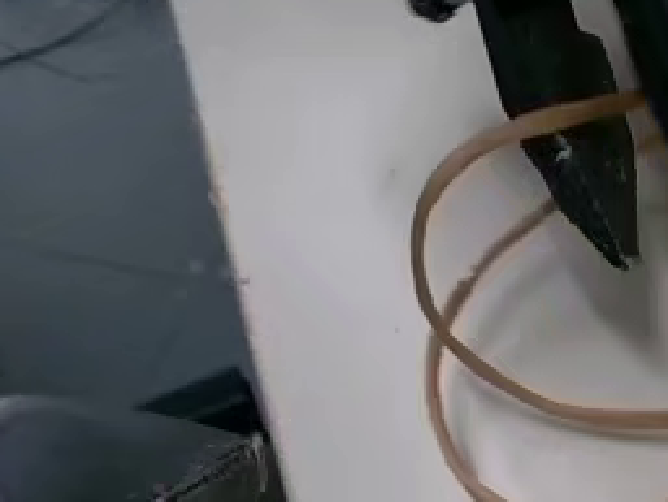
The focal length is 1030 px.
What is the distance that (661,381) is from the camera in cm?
19.8

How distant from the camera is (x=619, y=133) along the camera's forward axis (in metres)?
0.20

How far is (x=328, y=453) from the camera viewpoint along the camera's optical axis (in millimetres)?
209

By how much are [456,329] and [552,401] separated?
0.03 meters

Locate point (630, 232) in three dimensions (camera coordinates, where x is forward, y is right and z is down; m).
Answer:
(0.196, 0.058, -0.004)

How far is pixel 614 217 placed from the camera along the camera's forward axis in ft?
0.64

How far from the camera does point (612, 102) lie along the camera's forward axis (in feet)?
0.64

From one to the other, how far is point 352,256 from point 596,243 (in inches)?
2.40

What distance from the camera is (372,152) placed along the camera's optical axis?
0.836ft

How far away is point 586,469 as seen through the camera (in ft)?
0.63

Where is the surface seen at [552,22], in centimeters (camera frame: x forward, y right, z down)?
(20.4, 4.3, -4.5)

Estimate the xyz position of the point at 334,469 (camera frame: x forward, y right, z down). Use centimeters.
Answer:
(20.7, 0.0, 4.4)

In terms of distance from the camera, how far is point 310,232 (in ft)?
0.80

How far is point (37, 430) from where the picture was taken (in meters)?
0.39
